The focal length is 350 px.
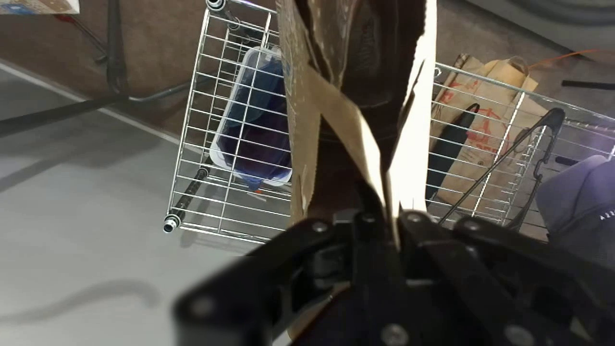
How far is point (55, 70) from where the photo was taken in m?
1.425

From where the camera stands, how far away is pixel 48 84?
4.599 feet

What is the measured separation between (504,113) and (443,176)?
241 millimetres

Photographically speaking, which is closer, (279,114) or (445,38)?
(279,114)

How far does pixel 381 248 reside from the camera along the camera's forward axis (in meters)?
0.107

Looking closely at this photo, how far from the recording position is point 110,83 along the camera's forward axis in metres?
1.193

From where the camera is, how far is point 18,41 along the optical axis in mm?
1382

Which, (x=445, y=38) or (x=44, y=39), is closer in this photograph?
(x=44, y=39)

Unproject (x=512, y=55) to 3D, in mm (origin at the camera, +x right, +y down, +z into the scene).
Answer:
(958, -559, 1662)

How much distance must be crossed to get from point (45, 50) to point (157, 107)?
461 millimetres

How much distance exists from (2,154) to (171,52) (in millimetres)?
797

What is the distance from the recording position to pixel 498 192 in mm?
1037

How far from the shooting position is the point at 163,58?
146.3cm

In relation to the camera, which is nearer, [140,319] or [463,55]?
[140,319]

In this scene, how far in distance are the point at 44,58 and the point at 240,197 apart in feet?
3.273

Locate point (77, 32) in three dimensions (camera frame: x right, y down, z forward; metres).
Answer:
(-0.922, -0.561, 1.397)

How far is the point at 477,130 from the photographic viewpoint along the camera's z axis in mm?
964

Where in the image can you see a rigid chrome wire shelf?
(189, 115)
